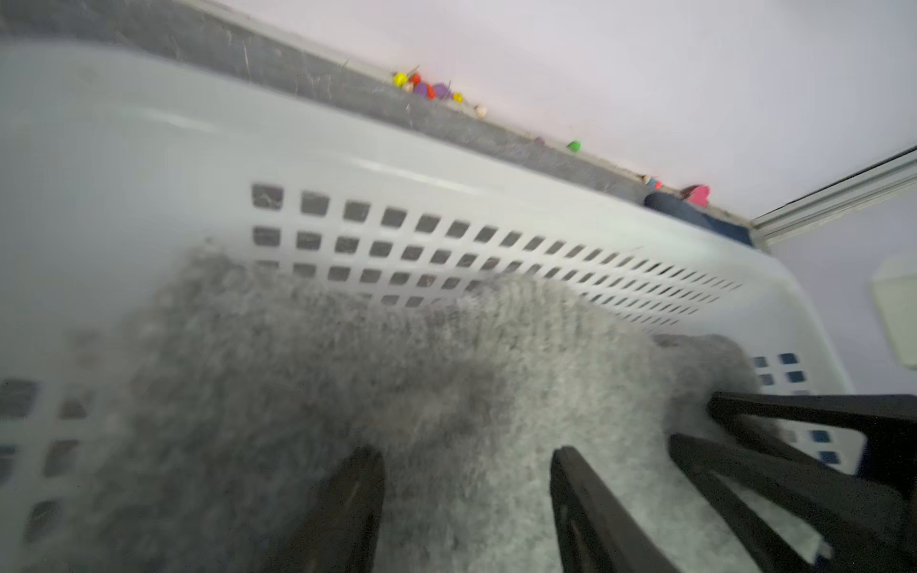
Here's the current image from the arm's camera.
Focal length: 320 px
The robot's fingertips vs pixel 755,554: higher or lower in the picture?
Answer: higher
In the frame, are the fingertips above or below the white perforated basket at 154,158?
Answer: below
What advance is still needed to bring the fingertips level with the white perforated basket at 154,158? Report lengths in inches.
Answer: ~0.3 in
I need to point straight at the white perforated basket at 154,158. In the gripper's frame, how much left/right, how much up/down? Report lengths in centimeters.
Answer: 6.4 cm left; 7.9 cm up
